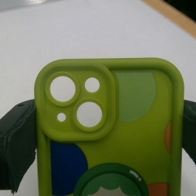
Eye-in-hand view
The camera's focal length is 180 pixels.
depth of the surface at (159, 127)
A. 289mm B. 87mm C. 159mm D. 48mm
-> B
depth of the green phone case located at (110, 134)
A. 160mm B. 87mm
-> B
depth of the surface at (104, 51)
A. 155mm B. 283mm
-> B
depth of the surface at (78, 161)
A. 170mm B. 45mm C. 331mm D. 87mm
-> D
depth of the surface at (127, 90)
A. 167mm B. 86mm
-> B
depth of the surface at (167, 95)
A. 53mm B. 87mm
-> B
